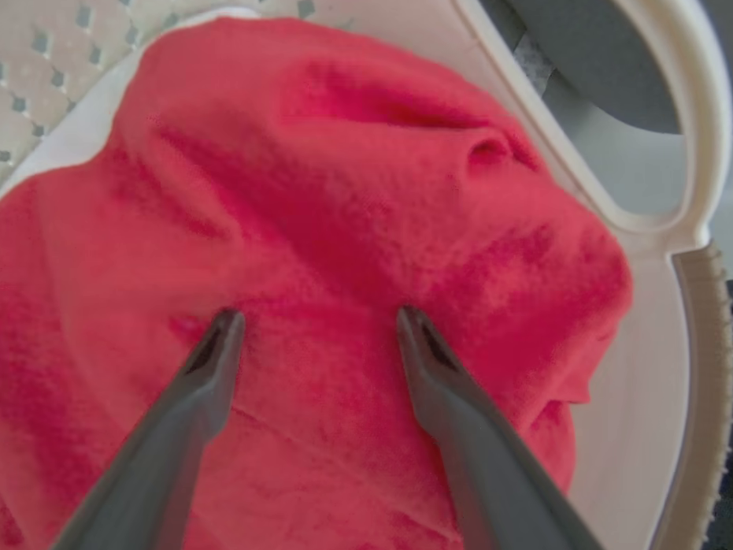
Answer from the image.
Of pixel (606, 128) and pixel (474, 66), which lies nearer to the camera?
pixel (474, 66)
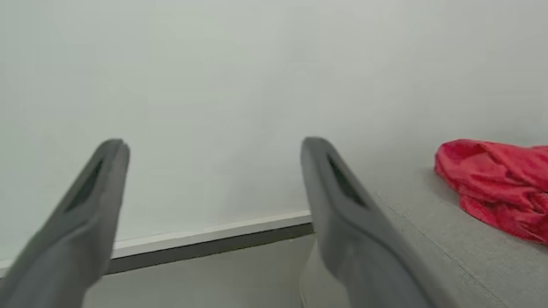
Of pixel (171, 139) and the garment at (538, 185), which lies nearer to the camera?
the garment at (538, 185)
